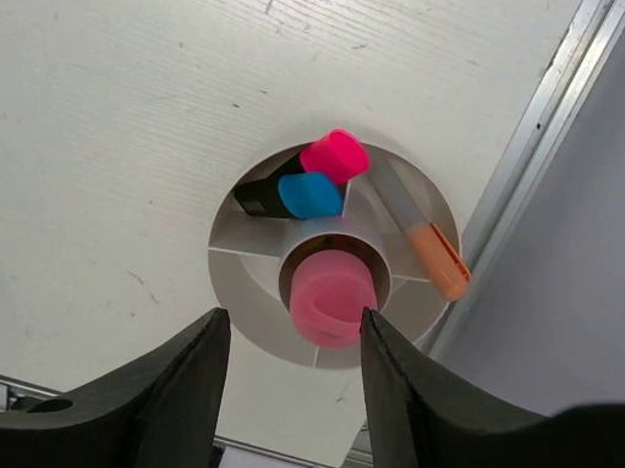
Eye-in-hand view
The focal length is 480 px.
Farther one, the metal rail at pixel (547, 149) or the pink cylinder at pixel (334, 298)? Farther: the metal rail
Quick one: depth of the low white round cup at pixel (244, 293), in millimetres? The camera is 330 millimetres from the low white round cup at pixel (244, 293).
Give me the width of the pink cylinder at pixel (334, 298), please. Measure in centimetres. About 4.2 centimetres across.
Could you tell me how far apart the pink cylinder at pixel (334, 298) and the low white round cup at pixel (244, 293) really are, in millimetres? Around 123 millimetres, point to point.
